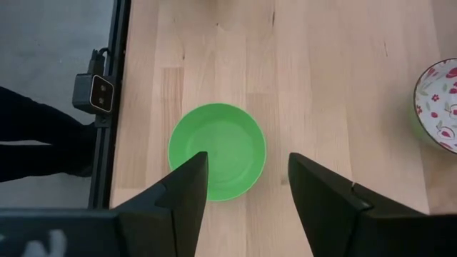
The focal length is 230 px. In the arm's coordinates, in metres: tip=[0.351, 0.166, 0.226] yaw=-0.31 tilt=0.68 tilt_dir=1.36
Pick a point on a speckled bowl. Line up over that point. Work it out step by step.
Speckled bowl: pixel (433, 113)
Going straight down, the gripper lands at: (248, 189)
Error right in the picture ≈ 0.255 m
Error up in the picture ≈ 0.101 m
Picture right, in the arm's axes = (cos(yaw), sin(yaw)) = (cos(-0.31), sin(-0.31)) = (0.952, -0.305)
Picture up, in the arm's axes = (-sin(yaw), cos(yaw)) = (0.305, 0.952)
Move = error right * picture right + error up * picture up = 0.255 * (0.952, -0.305) + 0.101 * (0.305, 0.952) = (0.274, 0.018) m
Goal = tip + move = (0.351, 0.166) + (0.274, 0.018) = (0.625, 0.184) m
Length of the move = sqrt(0.274^2 + 0.018^2) = 0.275 m
Lined up before the move (within 0.02 m)? 0.275 >= 0.02, so no
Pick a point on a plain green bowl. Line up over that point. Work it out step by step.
Plain green bowl: pixel (218, 130)
Going straight down, the gripper lands at: (248, 189)
Error right in the picture ≈ -0.041 m
Error up in the picture ≈ 0.082 m
Picture right, in the arm's axes = (cos(yaw), sin(yaw)) = (cos(-0.31), sin(-0.31)) = (0.952, -0.305)
Picture up, in the arm's axes = (-sin(yaw), cos(yaw)) = (0.305, 0.952)
Move = error right * picture right + error up * picture up = -0.041 * (0.952, -0.305) + 0.082 * (0.305, 0.952) = (-0.014, 0.091) m
Goal = tip + move = (0.351, 0.166) + (-0.014, 0.091) = (0.337, 0.257) m
Length of the move = sqrt((-0.014)^2 + 0.091^2) = 0.092 m
Lined up before the move (within 0.02 m)? 0.092 >= 0.02, so no
